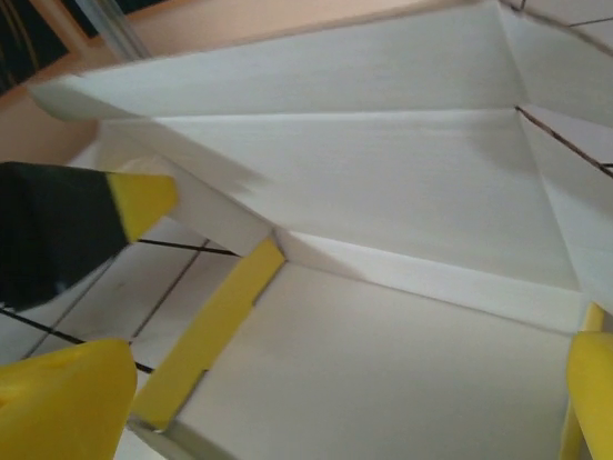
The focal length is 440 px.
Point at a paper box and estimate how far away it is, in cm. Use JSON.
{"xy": [450, 237], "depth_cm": 17.7}
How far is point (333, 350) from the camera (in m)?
0.245
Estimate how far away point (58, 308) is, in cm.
38.0
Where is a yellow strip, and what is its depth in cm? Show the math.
Position in the image: (171, 385)
Opposite edges: (144, 420), (273, 243)
Apparent size = √((273 − 144)² + (420 − 243)²) = 219 px
Physical size ≈ 12.5 cm
Depth = focal length × physical size ÷ apparent size = 440 × 12.5 ÷ 219 = 25.1 cm
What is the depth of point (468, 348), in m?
0.218
